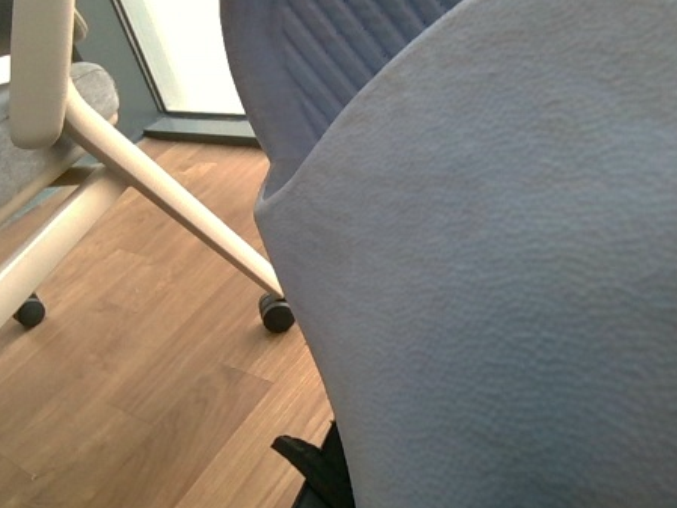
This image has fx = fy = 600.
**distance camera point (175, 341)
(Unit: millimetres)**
Around 1028 mm.

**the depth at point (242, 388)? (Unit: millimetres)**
893 mm.

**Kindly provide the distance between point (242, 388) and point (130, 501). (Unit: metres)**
0.218 m or so.

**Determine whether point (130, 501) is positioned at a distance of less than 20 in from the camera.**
no

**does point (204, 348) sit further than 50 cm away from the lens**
yes

